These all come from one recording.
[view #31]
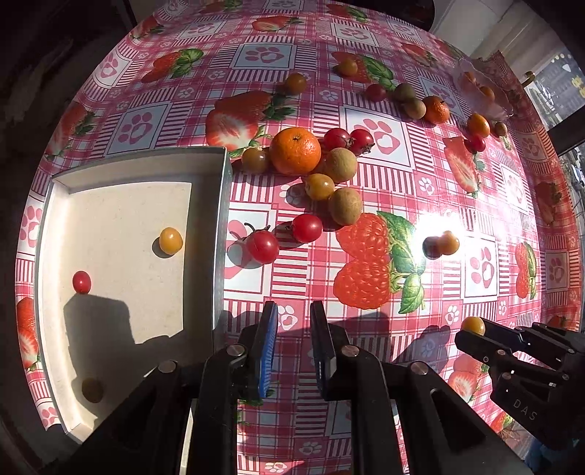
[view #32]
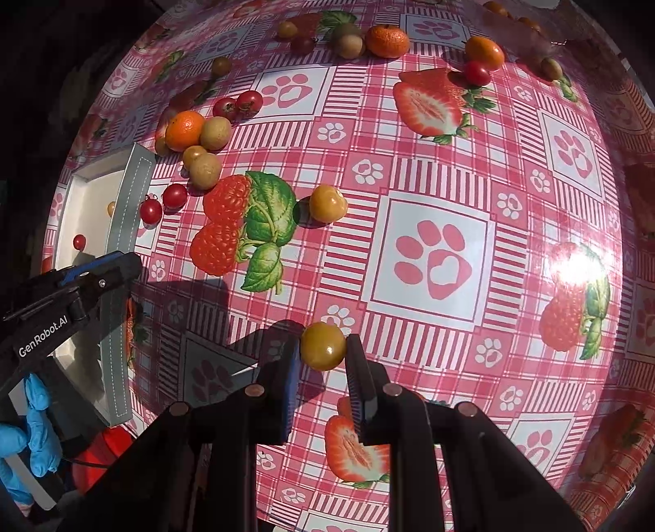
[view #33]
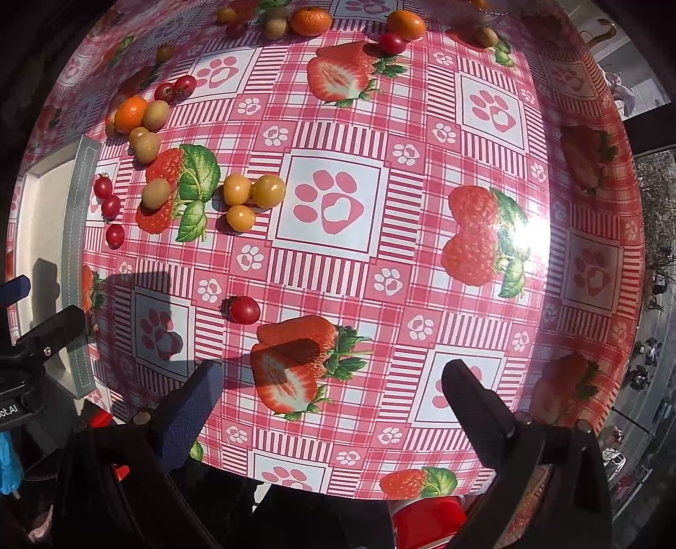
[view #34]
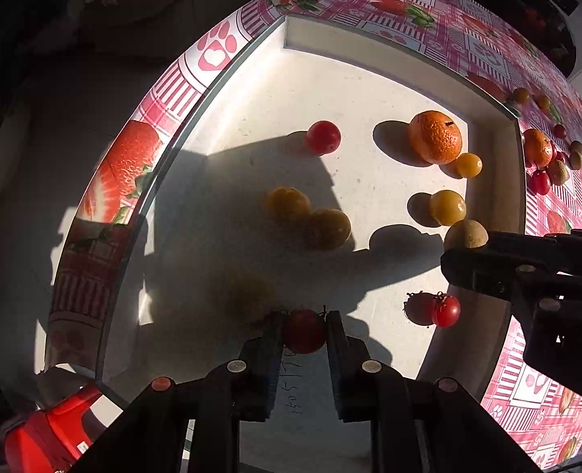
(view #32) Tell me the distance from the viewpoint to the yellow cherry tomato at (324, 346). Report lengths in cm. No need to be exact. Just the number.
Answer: 11
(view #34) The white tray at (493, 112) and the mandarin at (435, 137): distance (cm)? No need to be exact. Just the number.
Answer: 10
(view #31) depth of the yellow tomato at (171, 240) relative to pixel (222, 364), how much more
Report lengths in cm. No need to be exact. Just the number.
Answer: 8
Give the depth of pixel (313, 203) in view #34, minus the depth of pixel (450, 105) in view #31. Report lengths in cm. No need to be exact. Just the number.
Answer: -7
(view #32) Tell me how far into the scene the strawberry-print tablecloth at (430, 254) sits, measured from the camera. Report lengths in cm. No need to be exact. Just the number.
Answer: 13
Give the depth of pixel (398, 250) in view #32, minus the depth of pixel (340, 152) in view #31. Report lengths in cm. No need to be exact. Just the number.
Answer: -3
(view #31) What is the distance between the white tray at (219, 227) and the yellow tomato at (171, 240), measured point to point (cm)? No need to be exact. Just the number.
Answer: 4
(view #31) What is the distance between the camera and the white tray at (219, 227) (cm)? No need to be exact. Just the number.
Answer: 14
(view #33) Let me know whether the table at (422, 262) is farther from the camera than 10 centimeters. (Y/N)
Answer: Y
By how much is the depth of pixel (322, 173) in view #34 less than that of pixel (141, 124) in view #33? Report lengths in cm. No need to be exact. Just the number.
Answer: 4
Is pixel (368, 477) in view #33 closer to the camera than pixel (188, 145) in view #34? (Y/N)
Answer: N
